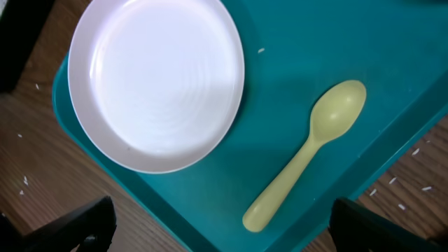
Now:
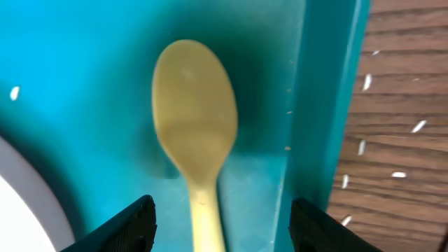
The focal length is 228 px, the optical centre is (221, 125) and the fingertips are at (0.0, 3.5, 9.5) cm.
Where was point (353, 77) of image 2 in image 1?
[411, 145]
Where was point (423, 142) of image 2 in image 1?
[423, 198]
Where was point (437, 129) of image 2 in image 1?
[434, 197]
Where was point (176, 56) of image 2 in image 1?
[350, 86]
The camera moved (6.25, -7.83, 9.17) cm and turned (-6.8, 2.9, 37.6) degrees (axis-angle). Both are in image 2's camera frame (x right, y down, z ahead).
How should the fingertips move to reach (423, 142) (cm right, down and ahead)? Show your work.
In image 1: (423, 198)
Lens distortion: small
Without the rotation = (423, 198) rotated by (6.8, -2.9, -37.6) degrees = (399, 41)
Parallax in y = 41 - 142 = -101 px
Pixels from centre = 41 - 125 = -84 px
Depth = (focal length · move down - pixels from centre · move ahead) / parallax = (228 · (-7.83) - (-84) · 9.17) / (-101) = (-1785.24 - (-770.28)) / (-101) = -1014.96 / (-101) = 10.0 cm
Right of the camera = (x - centre x) · depth / focal length = (423 - 221) · 10.0 / 228 = 8.9 cm
Down from the camera = (y - centre y) · depth / focal length = (142 - 125) · 10.0 / 228 = 0.7 cm
From the fingertips = (right, down, depth) - fingertips = (8.9, 0.7, 10.0) - (0.0, 3.5, 9.5) = (8.9, -2.8, 0.5) cm
Between the fingers? no
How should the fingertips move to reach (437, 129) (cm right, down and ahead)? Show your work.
In image 1: (434, 197)
Lens distortion: small
Without the rotation = (434, 197) rotated by (6.8, -2.9, -37.6) degrees = (406, 34)
Parallax in y = 34 - 129 = -95 px
Pixels from centre = 34 - 125 = -91 px
Depth = (focal length · move down - pixels from centre · move ahead) / parallax = (228 · (-7.83) - (-91) · 9.17) / (-95) = (-1785.24 - (-834.47)) / (-95) = -950.77 / (-95) = 10.0 cm
Right of the camera = (x - centre x) · depth / focal length = (437 - 221) · 10.0 / 228 = 9.5 cm
Down from the camera = (y - centre y) · depth / focal length = (129 - 125) · 10.0 / 228 = 0.2 cm
From the fingertips = (right, down, depth) - fingertips = (9.5, 0.2, 10.0) - (0.0, 3.5, 9.5) = (9.5, -3.3, 0.5) cm
Between the fingers? no
